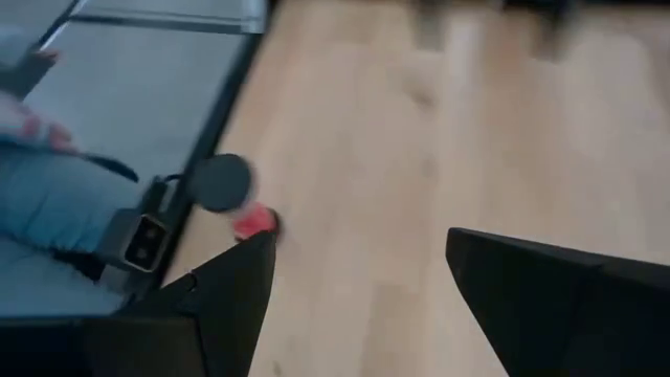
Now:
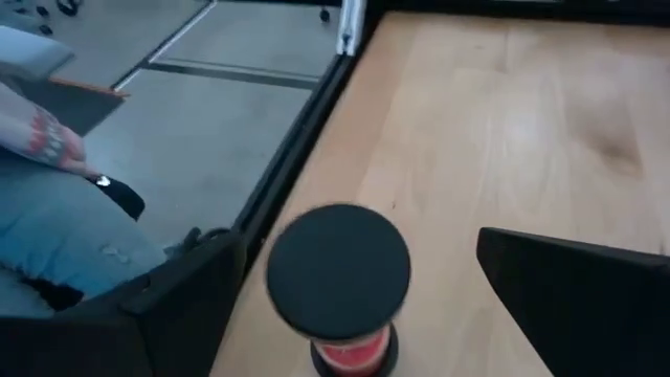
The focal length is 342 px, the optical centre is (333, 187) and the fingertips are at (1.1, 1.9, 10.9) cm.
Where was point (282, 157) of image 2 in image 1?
[216, 107]
